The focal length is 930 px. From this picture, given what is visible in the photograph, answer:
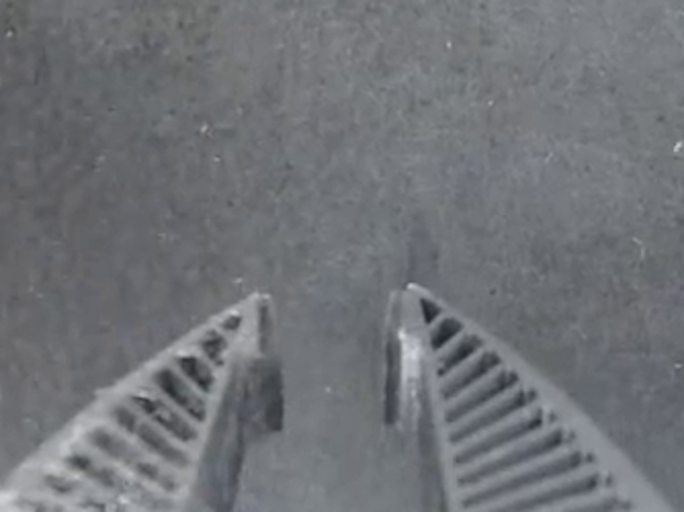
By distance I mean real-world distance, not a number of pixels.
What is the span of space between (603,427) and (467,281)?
34mm

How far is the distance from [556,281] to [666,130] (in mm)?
38

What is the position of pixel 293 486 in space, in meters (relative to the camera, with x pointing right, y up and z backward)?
(-0.008, -0.039, -0.163)

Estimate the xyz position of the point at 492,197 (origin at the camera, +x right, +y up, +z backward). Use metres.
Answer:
(0.028, 0.011, -0.175)

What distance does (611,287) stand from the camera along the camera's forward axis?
0.17m

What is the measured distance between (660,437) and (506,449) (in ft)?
0.24

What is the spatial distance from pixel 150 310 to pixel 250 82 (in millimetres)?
49

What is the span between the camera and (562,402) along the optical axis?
0.349 ft

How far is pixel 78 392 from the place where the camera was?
167mm

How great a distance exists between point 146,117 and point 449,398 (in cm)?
9.7

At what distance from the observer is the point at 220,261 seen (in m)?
0.17

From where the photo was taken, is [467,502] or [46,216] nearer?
[467,502]

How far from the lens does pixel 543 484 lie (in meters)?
0.10

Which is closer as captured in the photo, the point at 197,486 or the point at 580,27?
the point at 197,486

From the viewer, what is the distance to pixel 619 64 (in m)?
0.18

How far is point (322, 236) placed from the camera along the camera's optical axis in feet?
0.57

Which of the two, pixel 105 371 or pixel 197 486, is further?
pixel 105 371

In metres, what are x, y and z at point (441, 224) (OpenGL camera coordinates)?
(0.019, 0.006, -0.174)

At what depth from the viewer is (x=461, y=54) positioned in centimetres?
18.3

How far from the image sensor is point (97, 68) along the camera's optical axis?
0.18 m

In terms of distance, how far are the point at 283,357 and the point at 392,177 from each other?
4.0 cm
